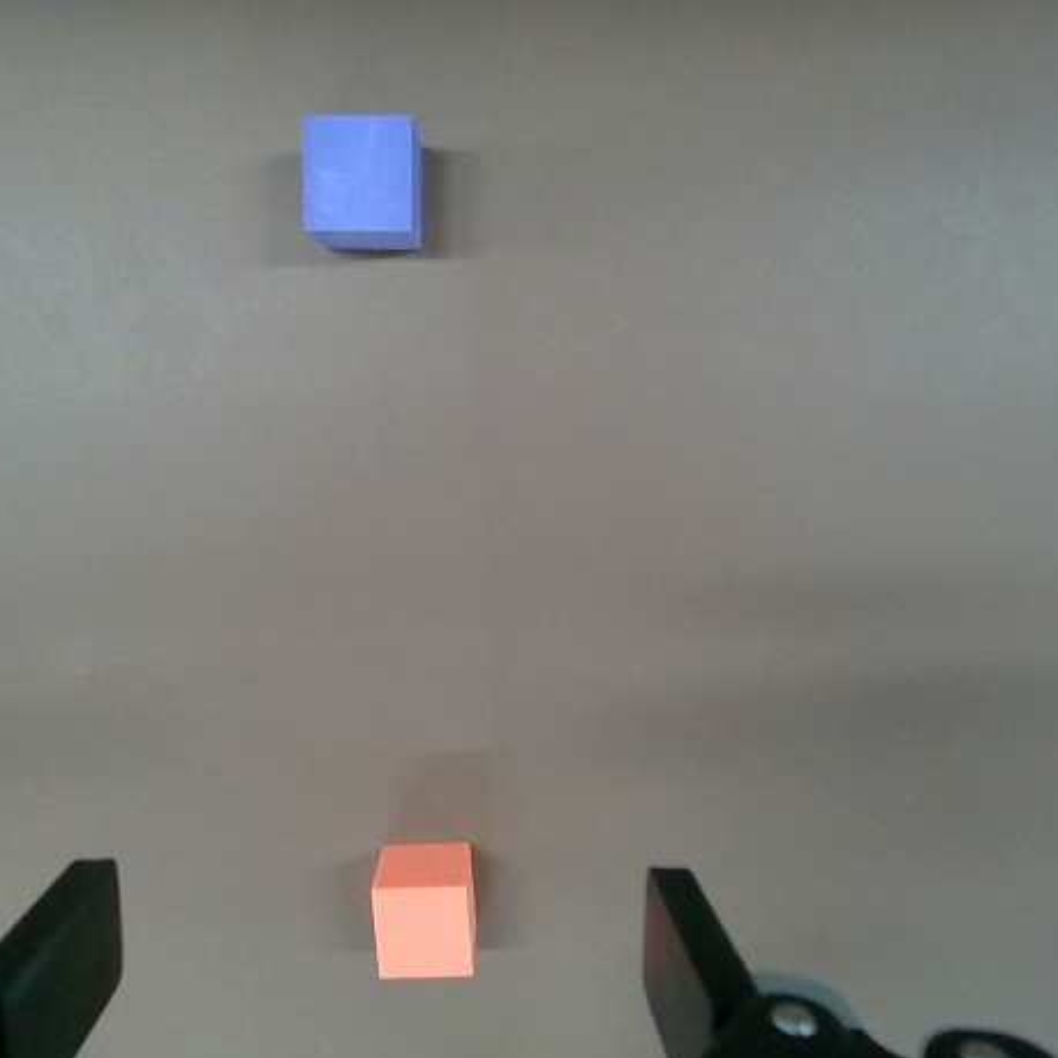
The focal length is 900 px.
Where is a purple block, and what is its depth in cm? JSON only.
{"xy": [363, 181], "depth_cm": 48.1}
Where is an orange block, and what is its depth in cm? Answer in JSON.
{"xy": [421, 909], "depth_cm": 56.3}
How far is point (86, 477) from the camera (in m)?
0.577
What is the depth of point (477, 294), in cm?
54.6
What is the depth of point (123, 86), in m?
0.532
